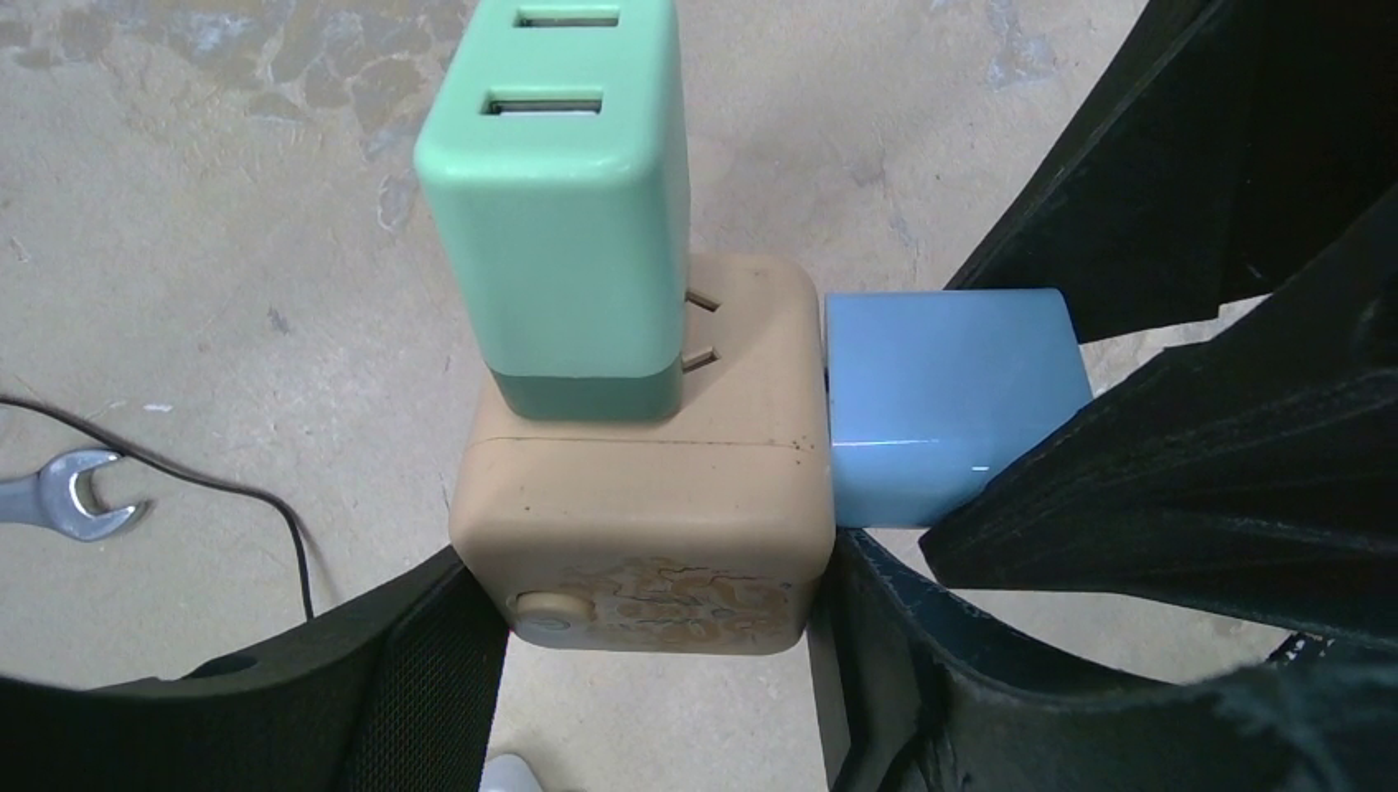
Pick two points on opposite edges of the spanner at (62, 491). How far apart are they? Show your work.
Real size ≈ 3.1 cm
Edges: (49, 462), (85, 541)
Size in pixels = √((85 − 49)² + (541 − 462)²) = 87 px
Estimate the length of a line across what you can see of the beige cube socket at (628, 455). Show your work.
Real size ≈ 5.2 cm
Edges: (465, 455), (828, 455)
Size in pixels = 828 − 465 = 363 px
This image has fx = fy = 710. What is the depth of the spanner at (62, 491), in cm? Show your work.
Distance from the camera = focal length × real size ÷ size in pixels = 710 × 3.1 ÷ 87 = 25.3 cm
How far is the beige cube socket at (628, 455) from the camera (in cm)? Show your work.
Distance from the camera = focal length × real size ÷ size in pixels = 710 × 5.2 ÷ 363 = 10.2 cm
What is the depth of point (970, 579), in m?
0.121
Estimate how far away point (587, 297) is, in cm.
8.0
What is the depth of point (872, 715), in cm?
10.0
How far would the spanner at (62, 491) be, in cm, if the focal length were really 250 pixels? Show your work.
Distance from the camera = focal length × real size ÷ size in pixels = 250 × 3.1 ÷ 87 = 8.9 cm
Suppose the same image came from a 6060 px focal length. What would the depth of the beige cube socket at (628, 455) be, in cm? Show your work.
Distance from the camera = focal length × real size ÷ size in pixels = 6060 × 5.2 ÷ 363 = 86.8 cm
